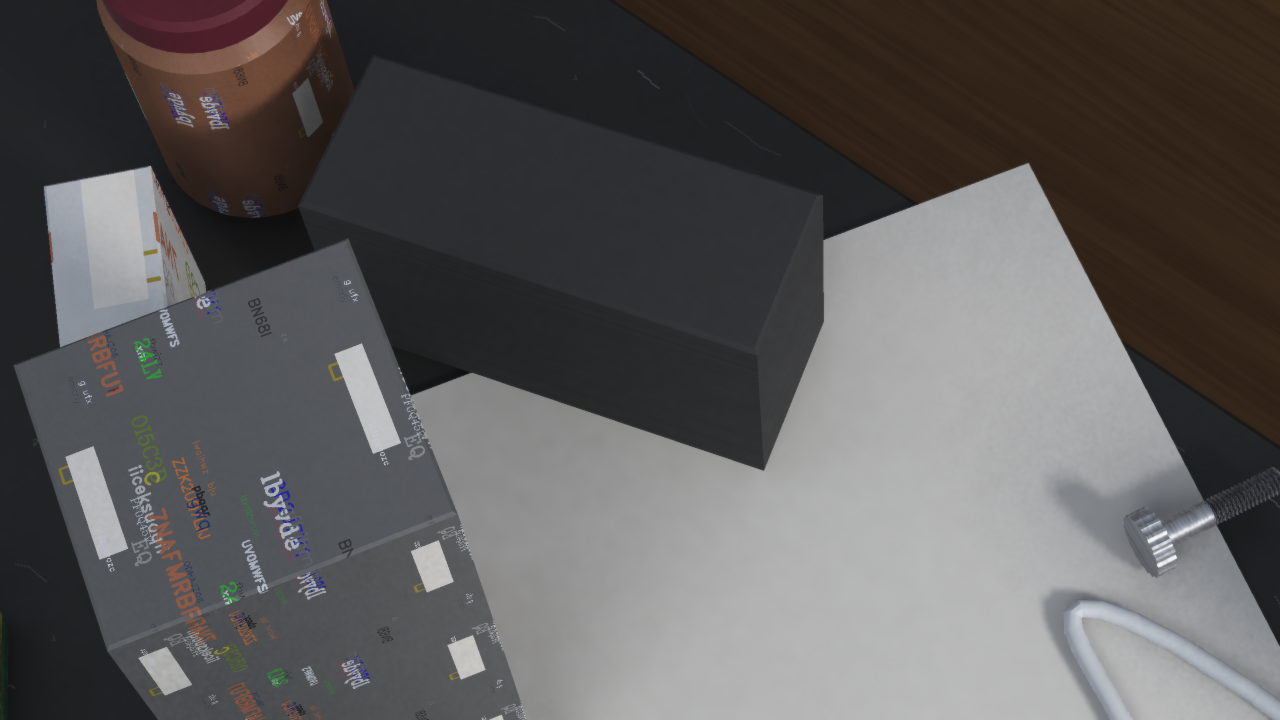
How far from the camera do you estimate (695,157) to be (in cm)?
74.4

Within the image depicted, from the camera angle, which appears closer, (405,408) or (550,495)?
(405,408)

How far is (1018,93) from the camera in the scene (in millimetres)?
1495

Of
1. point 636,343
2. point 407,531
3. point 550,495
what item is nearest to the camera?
point 407,531

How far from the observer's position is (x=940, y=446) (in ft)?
2.599

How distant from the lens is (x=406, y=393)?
58.1 cm

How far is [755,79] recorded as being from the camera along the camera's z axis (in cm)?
171.5

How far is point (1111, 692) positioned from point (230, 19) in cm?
30.3

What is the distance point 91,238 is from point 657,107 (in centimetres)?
18.7

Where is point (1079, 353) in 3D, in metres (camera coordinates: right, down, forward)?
(0.129, -0.002, 0.802)

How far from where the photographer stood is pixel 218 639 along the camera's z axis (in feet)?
1.895

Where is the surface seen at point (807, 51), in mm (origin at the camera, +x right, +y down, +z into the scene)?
(100, -184, 1634)

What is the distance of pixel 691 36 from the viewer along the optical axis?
1731 mm

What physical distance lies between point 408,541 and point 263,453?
1.43 inches

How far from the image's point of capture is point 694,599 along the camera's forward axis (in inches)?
30.60

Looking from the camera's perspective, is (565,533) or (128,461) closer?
(128,461)

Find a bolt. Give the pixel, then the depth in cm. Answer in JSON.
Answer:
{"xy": [1192, 521], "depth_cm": 76.3}

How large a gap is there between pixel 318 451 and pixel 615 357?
0.192 metres
